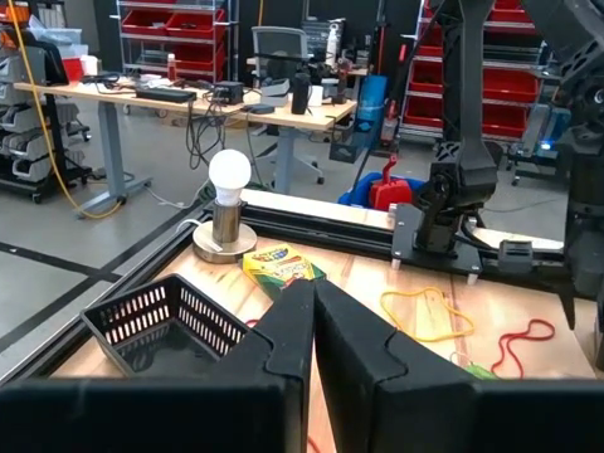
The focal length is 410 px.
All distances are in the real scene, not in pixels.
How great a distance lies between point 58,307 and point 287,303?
1909 mm

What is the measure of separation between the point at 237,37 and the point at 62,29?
7.079 feet

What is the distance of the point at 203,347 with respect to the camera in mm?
429

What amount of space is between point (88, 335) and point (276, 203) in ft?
1.39

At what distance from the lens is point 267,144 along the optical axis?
352.4 cm

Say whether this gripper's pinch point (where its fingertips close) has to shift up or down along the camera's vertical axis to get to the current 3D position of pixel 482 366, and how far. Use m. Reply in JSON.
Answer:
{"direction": "down", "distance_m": 0.129}

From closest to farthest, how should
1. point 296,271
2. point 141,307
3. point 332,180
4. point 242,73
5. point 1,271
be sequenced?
point 141,307 < point 296,271 < point 1,271 < point 332,180 < point 242,73

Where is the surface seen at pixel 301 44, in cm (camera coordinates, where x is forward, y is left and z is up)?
(268.5, 0.9, 119.5)

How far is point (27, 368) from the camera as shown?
1.188ft

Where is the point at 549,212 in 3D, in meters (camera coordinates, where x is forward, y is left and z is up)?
(3.035, -1.775, 0.104)

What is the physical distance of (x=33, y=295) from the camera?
1720 millimetres

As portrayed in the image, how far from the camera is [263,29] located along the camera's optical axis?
281.0 centimetres

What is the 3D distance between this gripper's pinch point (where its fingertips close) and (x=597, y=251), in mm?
391

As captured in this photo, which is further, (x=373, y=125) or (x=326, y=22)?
(x=326, y=22)

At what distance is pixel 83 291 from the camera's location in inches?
69.93

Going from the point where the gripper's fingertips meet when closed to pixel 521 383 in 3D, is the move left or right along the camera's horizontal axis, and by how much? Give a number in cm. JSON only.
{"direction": "right", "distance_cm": 1.7}

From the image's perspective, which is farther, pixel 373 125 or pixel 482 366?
pixel 373 125

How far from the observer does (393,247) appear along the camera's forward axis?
62.4 cm

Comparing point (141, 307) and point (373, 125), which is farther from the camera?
point (373, 125)

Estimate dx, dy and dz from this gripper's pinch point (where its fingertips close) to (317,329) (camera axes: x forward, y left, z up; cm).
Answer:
(-1.4, 0.0, -0.4)

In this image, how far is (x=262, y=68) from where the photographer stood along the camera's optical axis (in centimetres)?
286.6

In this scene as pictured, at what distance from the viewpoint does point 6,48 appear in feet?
7.10

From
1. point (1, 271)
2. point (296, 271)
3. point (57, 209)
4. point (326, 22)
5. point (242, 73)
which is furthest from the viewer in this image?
point (242, 73)

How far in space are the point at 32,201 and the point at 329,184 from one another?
2031 mm

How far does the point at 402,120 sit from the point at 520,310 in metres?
3.77

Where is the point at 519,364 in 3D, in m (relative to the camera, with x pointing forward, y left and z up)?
(0.451, -0.233, -0.149)

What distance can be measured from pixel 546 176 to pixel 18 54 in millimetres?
4010
